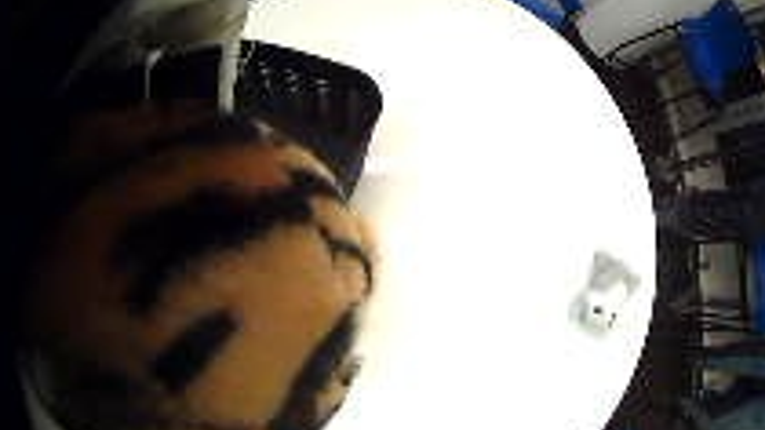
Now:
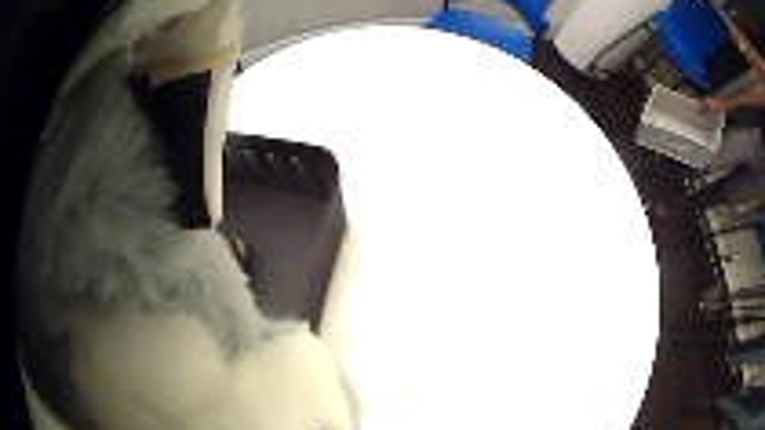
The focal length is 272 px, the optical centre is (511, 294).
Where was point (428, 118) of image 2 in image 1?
[462, 72]
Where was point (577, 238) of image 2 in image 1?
[590, 223]
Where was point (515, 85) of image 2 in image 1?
[548, 60]
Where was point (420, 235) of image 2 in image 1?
[441, 192]
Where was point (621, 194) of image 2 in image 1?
[633, 189]
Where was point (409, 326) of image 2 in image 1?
[418, 288]
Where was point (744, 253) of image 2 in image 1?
[722, 264]
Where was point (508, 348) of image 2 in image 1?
[514, 322]
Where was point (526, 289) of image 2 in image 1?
[538, 266]
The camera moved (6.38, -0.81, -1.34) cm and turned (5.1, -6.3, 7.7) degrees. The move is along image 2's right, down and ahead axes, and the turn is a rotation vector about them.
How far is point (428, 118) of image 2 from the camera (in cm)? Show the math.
In image 1: (462, 72)
Lens distortion: too large to triangulate
Estimated depth ≈ 42.1 cm
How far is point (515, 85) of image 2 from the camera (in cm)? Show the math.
In image 1: (548, 60)
Lens distortion: too large to triangulate
Estimated depth ≈ 50.4 cm
